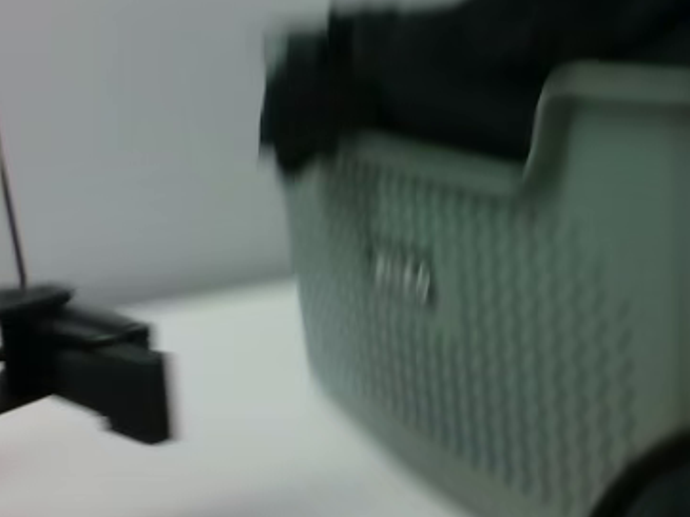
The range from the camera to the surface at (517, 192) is 0.37 m.
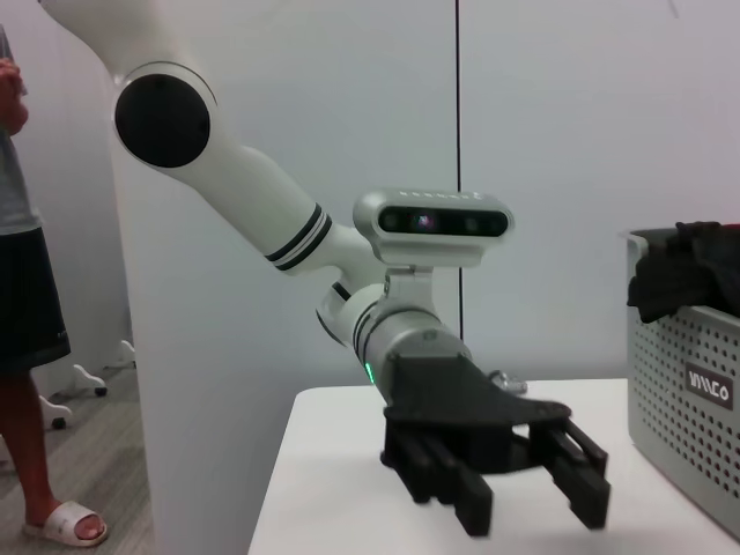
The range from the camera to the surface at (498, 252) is 0.84 m.
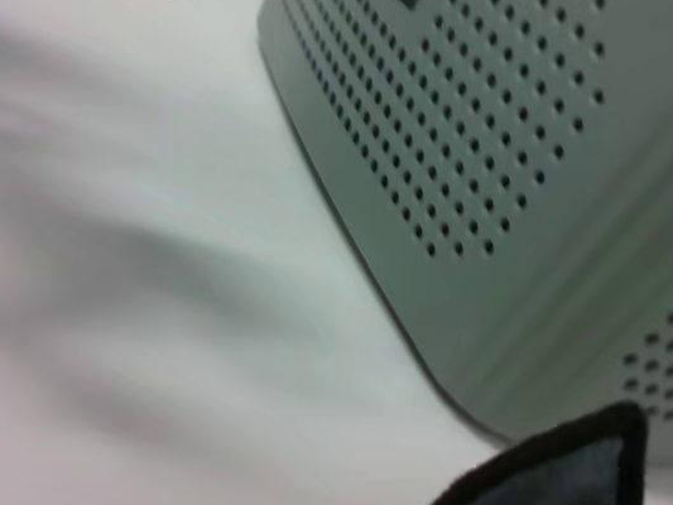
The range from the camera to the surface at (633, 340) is 0.25 m.
